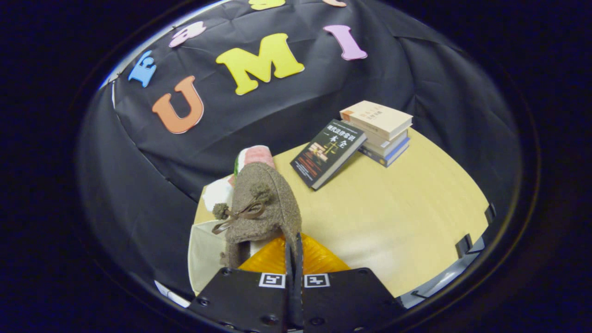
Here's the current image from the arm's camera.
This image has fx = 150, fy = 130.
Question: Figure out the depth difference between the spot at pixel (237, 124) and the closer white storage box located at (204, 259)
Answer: roughly 39.8 cm

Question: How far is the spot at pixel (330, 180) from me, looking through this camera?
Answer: roughly 49.9 cm

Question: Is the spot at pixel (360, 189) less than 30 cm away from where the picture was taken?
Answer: no

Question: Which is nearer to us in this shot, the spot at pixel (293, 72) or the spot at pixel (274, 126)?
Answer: the spot at pixel (293, 72)

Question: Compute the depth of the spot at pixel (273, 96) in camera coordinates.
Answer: roughly 61.6 cm

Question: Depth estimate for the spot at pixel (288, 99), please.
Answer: roughly 63.8 cm

